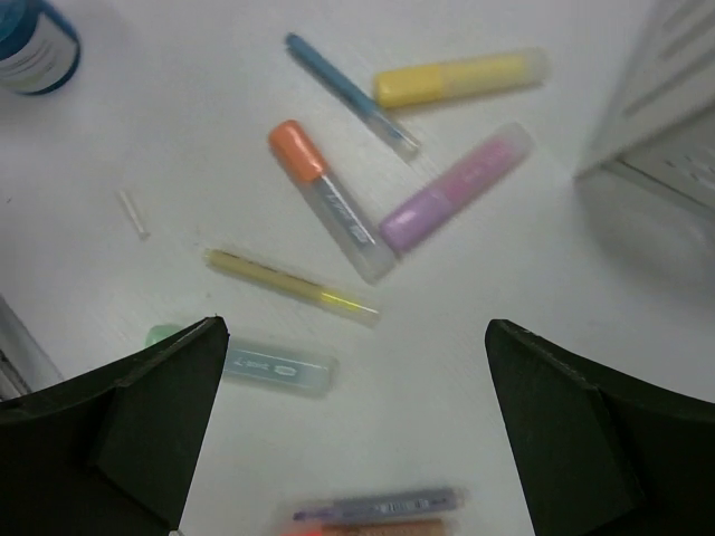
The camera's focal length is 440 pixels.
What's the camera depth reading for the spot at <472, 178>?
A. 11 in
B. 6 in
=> A
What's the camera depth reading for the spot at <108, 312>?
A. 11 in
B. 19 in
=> A
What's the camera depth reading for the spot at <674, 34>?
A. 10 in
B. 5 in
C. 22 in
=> A
